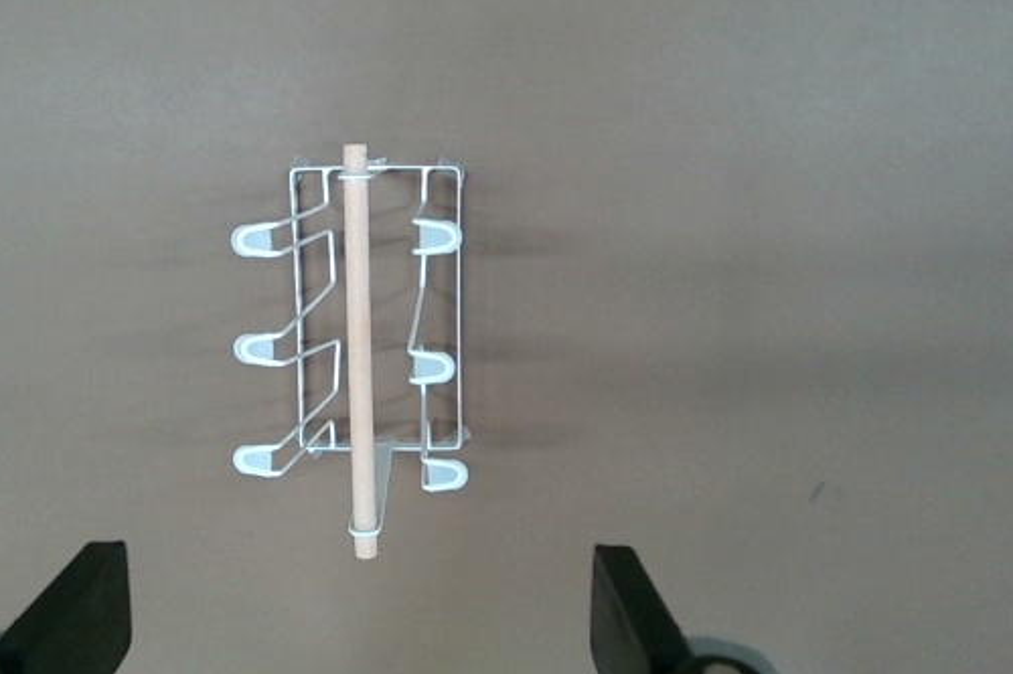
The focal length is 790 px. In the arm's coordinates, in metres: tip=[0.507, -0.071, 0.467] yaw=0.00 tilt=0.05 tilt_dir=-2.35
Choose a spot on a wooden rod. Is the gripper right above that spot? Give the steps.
Wooden rod: at (355, 154)
Spot straight below the gripper: (419, 300)
Offset right in the picture ≈ -0.029 m
Offset up in the picture ≈ 0.106 m
Picture right, in the arm's axes = (cos(yaw), sin(yaw)) = (cos(0.00), sin(0.00)) = (1.000, 0.000)
Picture up, in the arm's axes = (-sin(yaw), cos(yaw)) = (0.000, 1.000)
Move = offset right × picture right + offset up × picture up = -0.029 × (1.000, 0.000) + 0.106 × (0.000, 1.000) = (-0.029, 0.106) m
New position = tip + move = (0.507, -0.071) + (-0.029, 0.106) = (0.478, 0.035) m
Length of the move = √((-0.029)² + 0.106²) = 0.110 m
Lined up (within 0.02 m)? 0.110 ≥ 0.02, so no
